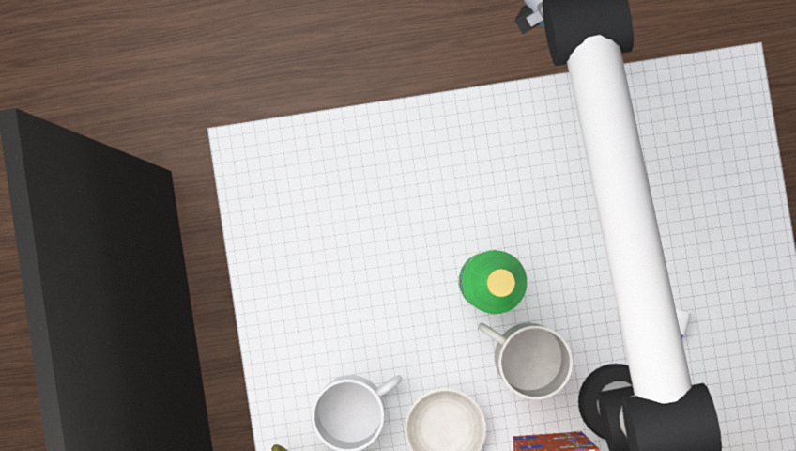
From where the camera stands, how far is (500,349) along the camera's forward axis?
173.2 centimetres

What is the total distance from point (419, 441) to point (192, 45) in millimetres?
960

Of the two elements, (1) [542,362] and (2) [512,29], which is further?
(2) [512,29]

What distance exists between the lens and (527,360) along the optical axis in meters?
1.823

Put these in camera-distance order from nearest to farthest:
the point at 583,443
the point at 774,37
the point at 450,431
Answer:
the point at 583,443 → the point at 450,431 → the point at 774,37

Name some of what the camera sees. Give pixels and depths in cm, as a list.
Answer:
- bowl (445,423): 182.2 cm
- mug (350,412): 182.4 cm

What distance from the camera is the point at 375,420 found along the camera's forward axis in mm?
1823

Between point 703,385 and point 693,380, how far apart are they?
42.4 centimetres

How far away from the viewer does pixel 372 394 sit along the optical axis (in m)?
1.824

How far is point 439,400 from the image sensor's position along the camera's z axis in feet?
5.966

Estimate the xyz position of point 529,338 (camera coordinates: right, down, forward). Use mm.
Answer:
(173, 149, 1824)

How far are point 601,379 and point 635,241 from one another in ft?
1.335

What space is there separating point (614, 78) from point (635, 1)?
1.029m

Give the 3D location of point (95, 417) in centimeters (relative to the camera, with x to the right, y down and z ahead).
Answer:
(-35.7, 22.6, 163.5)

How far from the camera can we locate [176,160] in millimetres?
2449

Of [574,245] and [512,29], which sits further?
[512,29]

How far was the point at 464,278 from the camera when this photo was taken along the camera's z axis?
1.644 m

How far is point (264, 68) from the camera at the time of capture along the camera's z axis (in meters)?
2.452
